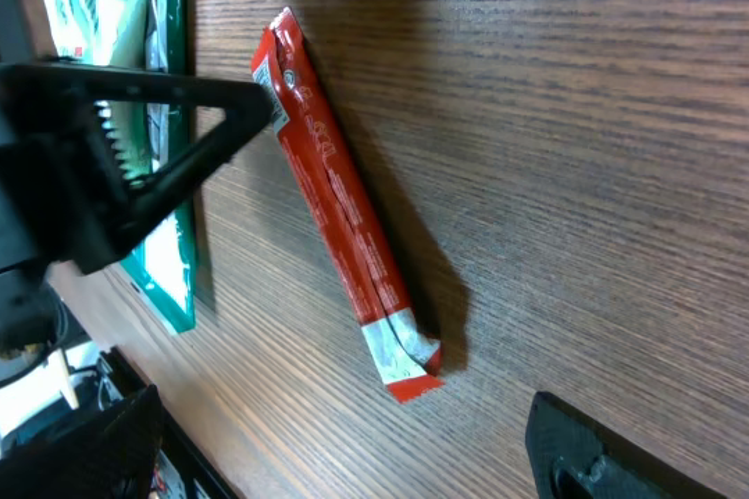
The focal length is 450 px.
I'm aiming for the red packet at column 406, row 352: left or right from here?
right
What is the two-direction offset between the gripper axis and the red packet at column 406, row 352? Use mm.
right: 21, then down: 25
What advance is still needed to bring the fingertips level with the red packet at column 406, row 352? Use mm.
53
